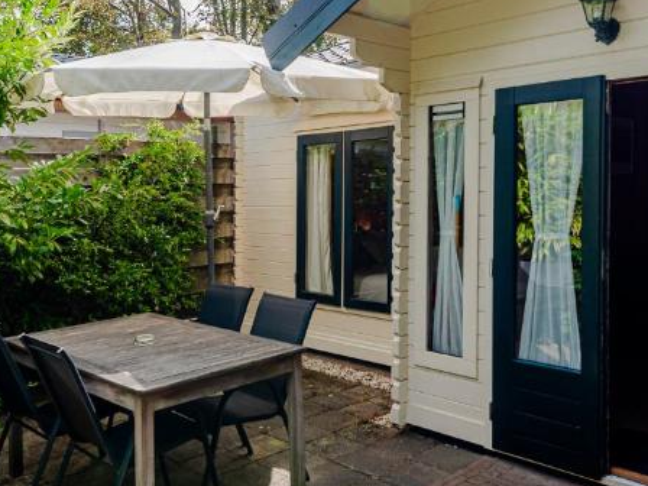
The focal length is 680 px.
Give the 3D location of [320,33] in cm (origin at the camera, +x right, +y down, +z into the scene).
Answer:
(-2, -118, 375)

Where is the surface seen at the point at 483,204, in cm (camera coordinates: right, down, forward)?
(95, -24, 410)

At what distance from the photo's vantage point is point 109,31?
12.8m

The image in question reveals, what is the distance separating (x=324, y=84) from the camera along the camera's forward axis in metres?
4.52

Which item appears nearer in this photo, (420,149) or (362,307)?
(420,149)

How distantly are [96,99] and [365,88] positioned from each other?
191 centimetres

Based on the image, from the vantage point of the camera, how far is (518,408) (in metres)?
3.96

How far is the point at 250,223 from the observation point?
7.07 metres

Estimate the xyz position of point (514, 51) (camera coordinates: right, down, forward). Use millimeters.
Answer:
(1092, -1113, 3866)

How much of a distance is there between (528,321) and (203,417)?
6.05ft

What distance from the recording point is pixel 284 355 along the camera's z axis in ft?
11.2

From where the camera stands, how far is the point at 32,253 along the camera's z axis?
181 inches

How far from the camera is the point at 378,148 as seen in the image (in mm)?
5860

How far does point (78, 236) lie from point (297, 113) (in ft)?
7.33

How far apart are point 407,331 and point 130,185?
2709mm

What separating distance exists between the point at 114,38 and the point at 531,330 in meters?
11.3

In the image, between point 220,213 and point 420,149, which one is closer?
point 420,149

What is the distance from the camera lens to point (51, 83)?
3945mm

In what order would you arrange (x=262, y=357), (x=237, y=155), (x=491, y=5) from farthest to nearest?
1. (x=237, y=155)
2. (x=491, y=5)
3. (x=262, y=357)

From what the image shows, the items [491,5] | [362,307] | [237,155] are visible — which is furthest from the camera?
[237,155]

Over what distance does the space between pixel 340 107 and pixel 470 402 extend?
2.62m

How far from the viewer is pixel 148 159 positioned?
5862mm
